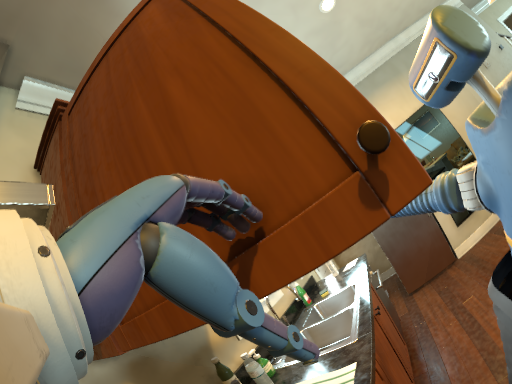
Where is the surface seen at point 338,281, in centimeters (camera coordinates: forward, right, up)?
(175.3, 71.0, -77.1)

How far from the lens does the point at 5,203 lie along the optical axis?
19.0 cm

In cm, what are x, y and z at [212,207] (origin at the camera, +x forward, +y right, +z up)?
(20.5, -4.0, -1.4)

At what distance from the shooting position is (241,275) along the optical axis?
0.237 metres

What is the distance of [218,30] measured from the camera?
28.7 cm

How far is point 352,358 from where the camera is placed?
0.611 meters

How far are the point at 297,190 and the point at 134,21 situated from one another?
607 mm

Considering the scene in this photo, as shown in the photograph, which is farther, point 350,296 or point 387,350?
point 350,296

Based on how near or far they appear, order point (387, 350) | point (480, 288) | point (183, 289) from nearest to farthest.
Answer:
point (183, 289) → point (387, 350) → point (480, 288)

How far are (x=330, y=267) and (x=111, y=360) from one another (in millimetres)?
1937

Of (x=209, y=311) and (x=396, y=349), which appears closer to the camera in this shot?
(x=209, y=311)

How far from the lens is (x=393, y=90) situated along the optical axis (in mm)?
2304

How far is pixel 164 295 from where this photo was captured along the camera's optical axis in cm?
8.0

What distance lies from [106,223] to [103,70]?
61.7 cm

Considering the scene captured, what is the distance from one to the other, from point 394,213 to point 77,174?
641mm

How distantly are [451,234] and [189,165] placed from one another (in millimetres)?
2989

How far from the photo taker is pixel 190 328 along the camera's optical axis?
264 mm

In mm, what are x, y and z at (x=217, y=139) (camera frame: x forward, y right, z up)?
(270, -47, 64)

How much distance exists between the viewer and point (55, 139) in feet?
1.810

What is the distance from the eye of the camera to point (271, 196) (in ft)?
0.778

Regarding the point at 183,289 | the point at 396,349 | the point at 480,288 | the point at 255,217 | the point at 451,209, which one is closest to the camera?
the point at 183,289

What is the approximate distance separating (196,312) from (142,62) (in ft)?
1.520
